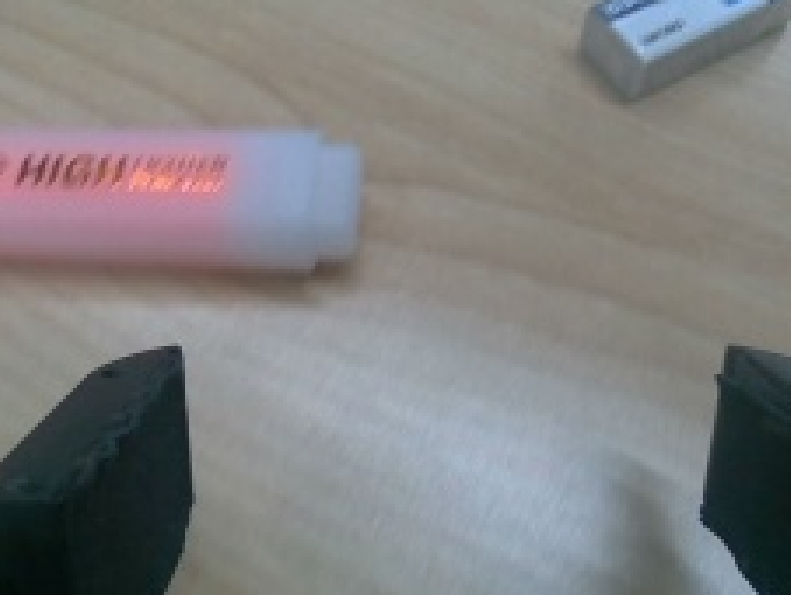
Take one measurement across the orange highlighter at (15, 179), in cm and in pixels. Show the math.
True span ≈ 2.3 cm
Endpoints: (14, 258), (17, 132)
Span in pixels = √((17 - 14)² + (258 - 132)²) = 126 px
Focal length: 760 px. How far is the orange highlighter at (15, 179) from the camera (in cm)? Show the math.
Distance = focal length · true span / span in pixels = 760 · 2.3 / 126 = 13.9 cm
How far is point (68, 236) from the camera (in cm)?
12.9
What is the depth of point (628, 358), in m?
0.128
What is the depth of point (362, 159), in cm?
13.4
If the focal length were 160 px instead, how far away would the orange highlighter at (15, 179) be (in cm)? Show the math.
Distance = focal length · true span / span in pixels = 160 · 2.3 / 126 = 2.9 cm
